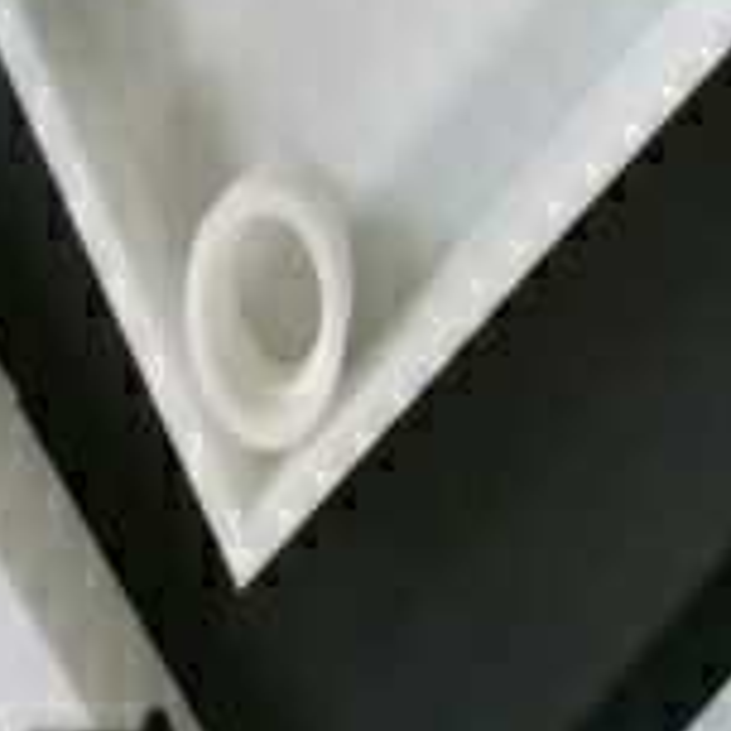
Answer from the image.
<question>what depth is the slab at <425, 98> at
Use cm.</question>
<answer>17.8</answer>
<question>Work out how far the point at <358, 64> is from the camera's viewpoint. Use cm.</question>
<answer>17.8</answer>
<question>Could you estimate how far the round socket at <271, 290> is from the camera (cm)?</question>
<answer>18.7</answer>
<question>How much further away from here is the point at <694, 521> than the point at <334, 372> (cm)?</question>
<answer>2.9</answer>
<question>Distance of the point at <430, 483> from camera < 8 cm? (Y/N)</question>
<answer>N</answer>
<question>From the camera, how far is the point at <228, 584> (cm)?</question>
<answer>20.2</answer>
<question>Estimate the true distance between the round socket at <271, 290> and the slab at <425, 98>. Use cm.</question>
<answer>4.5</answer>
<question>What depth would a depth sensor at the camera report for the point at <637, 319> (cm)?</question>
<answer>18.6</answer>
